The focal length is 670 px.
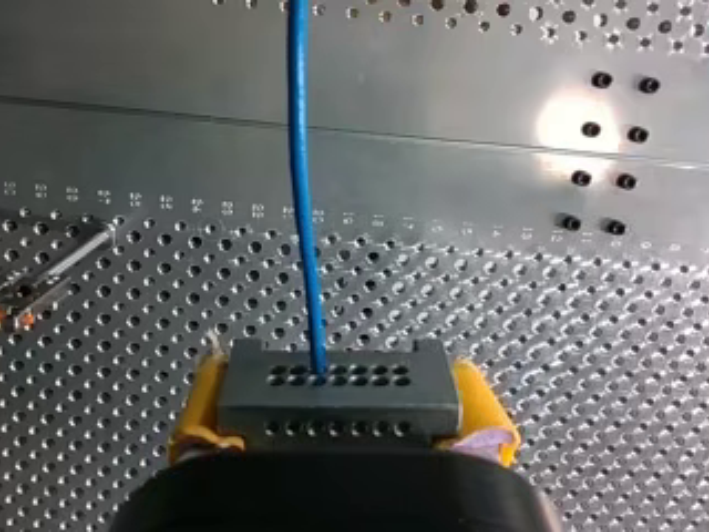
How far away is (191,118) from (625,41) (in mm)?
272

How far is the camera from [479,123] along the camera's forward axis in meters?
0.43

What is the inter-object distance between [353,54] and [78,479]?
36.0cm

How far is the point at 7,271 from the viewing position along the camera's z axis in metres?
0.44

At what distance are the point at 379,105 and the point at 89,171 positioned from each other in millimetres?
190

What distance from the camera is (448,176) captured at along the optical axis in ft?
1.43

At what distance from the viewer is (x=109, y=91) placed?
41.2 centimetres

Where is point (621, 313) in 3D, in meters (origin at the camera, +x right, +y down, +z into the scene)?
(0.184, 0.033, 0.470)

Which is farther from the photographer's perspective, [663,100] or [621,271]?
[621,271]

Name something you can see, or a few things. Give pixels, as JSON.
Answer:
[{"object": "blue cable", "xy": [302, 167]}, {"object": "grey connector", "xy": [340, 384]}]

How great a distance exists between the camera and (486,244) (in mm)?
451

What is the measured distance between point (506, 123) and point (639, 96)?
3.28 inches

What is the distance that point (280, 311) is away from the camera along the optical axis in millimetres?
458

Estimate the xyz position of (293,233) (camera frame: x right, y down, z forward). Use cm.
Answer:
(-4.1, -2.1, 44.2)

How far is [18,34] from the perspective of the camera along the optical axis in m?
0.40

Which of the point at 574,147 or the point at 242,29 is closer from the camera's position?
the point at 242,29

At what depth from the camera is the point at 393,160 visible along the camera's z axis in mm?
433

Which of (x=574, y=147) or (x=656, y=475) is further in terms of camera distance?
(x=656, y=475)
